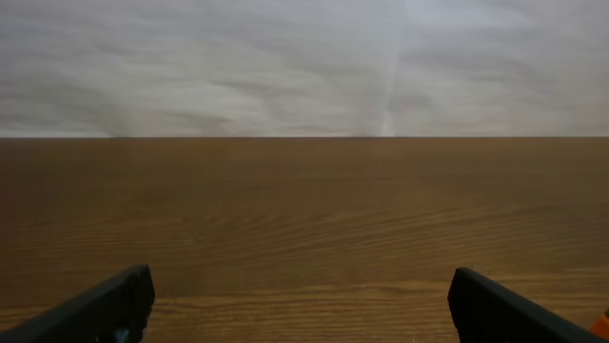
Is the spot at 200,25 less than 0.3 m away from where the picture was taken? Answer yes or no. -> no
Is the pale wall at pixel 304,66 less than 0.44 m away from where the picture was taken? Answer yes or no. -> no
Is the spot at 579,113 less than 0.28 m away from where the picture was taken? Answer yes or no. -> no
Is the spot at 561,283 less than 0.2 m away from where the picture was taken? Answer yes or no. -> no
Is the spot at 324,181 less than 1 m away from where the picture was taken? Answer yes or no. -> yes
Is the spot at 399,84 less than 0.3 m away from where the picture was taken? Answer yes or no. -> no
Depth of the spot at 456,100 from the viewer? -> 0.648 m
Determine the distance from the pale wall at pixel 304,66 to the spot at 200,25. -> 0.197 m
